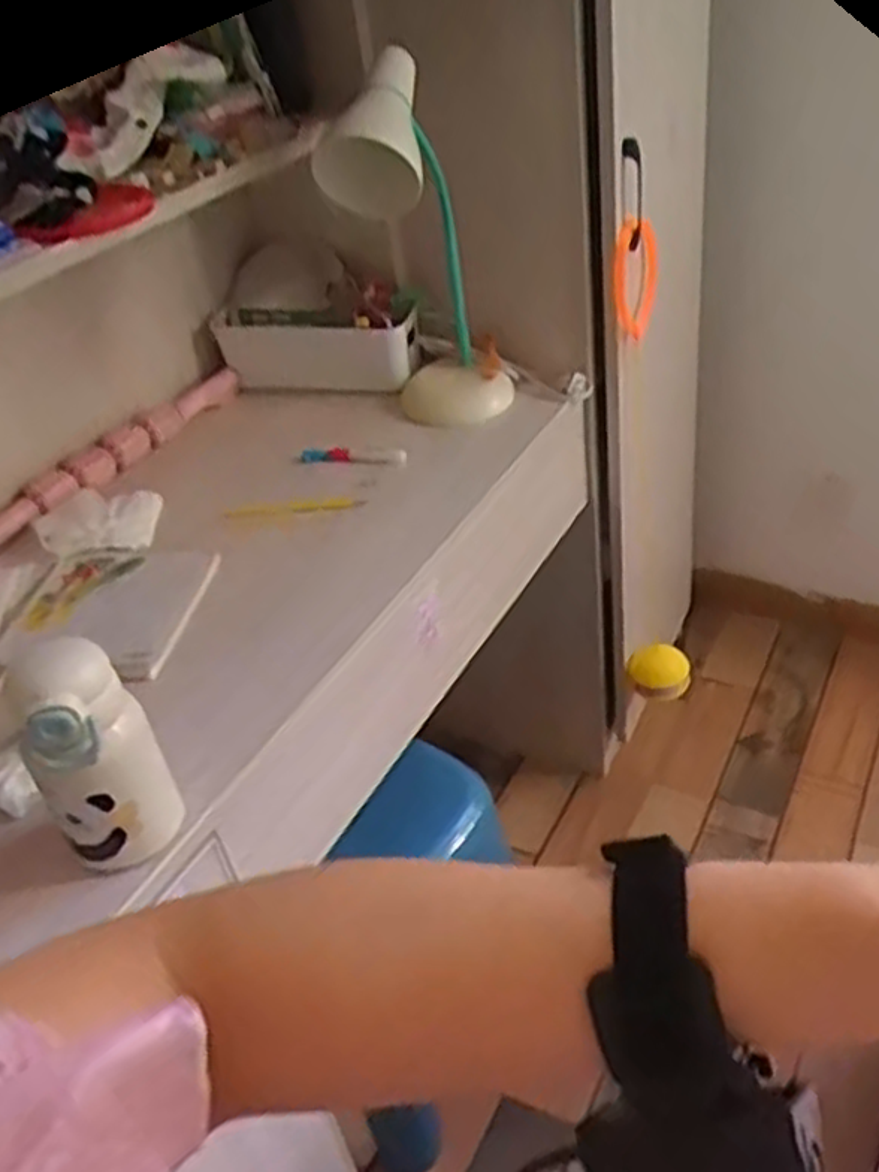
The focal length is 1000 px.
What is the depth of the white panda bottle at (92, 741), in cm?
72.2
